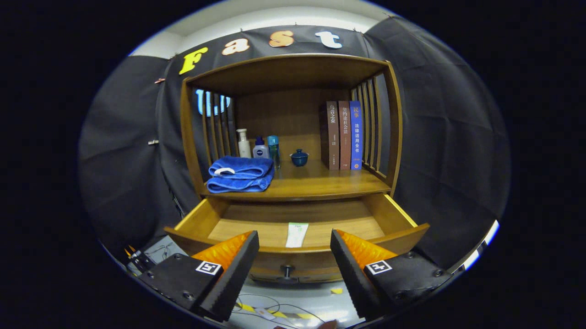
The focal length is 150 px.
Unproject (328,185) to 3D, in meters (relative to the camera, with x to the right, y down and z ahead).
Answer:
(0.086, 0.045, 0.394)

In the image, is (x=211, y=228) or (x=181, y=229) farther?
(x=211, y=228)

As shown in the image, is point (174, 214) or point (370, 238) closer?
point (370, 238)

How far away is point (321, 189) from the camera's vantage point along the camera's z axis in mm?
369

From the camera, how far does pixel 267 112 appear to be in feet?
1.969

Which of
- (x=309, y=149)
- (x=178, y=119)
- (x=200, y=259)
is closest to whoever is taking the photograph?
(x=200, y=259)

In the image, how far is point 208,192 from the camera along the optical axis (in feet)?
1.190

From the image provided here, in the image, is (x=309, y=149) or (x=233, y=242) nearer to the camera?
(x=233, y=242)

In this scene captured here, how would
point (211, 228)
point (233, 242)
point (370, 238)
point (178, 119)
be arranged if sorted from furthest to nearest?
point (178, 119), point (211, 228), point (370, 238), point (233, 242)

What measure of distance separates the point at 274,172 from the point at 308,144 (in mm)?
236

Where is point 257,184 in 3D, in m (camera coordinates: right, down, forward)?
(-0.101, 0.040, 0.373)

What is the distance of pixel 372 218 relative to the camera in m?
0.381

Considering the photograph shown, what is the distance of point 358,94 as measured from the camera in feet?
1.512

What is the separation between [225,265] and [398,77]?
118.3 centimetres

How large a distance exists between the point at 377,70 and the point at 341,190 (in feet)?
1.320

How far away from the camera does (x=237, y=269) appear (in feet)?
0.232

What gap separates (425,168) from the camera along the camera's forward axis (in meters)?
0.633

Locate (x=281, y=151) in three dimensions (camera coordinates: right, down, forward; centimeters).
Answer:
(-6.7, -9.9, 66.3)

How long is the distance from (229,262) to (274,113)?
637 mm

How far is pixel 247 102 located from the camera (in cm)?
58.4

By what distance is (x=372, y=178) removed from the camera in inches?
15.94

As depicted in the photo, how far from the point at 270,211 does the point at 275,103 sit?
0.503m

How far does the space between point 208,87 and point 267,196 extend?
0.440 m
